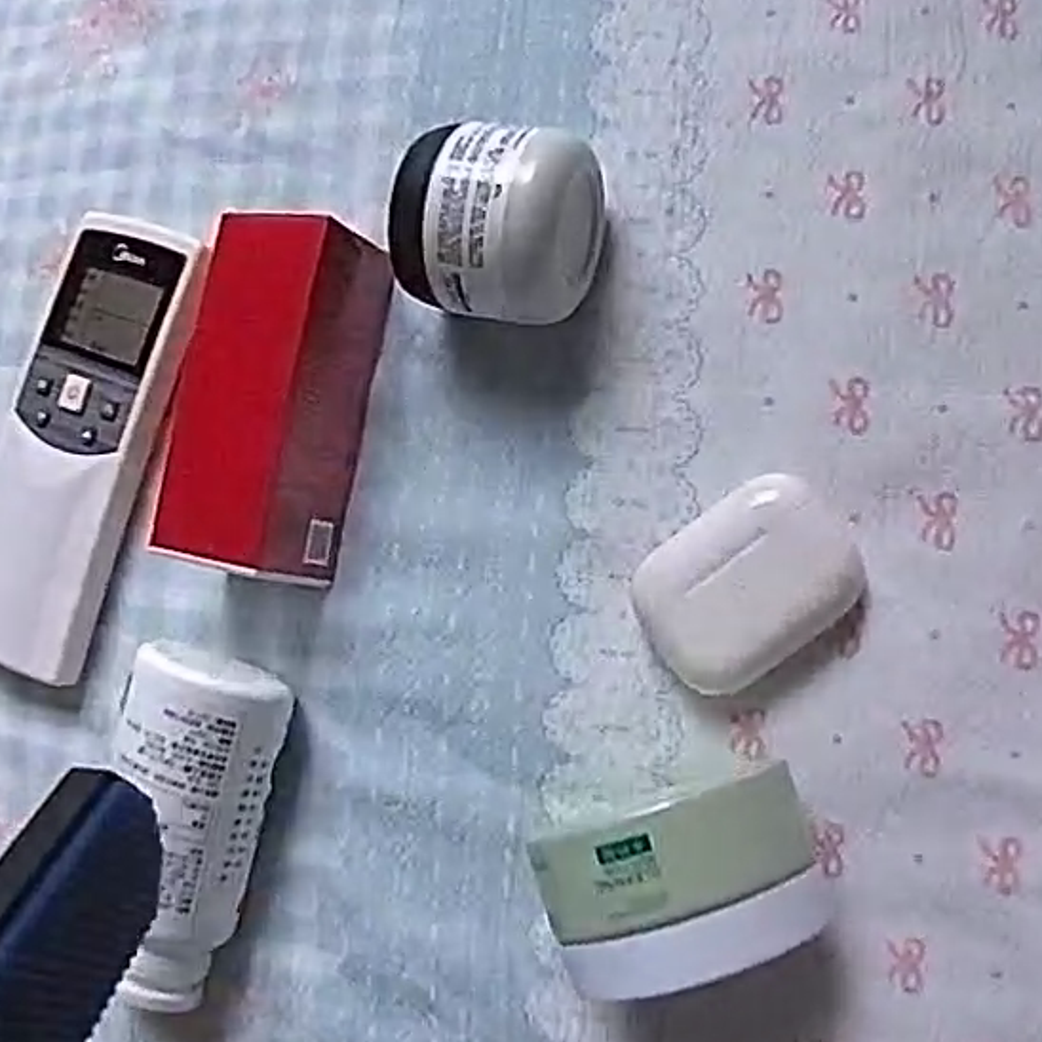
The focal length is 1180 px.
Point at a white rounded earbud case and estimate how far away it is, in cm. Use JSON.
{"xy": [746, 584], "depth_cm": 30.3}
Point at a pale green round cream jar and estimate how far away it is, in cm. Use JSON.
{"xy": [679, 877], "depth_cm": 24.6}
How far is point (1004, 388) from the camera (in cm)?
30.6
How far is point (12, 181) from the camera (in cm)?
39.5
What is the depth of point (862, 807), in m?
0.297
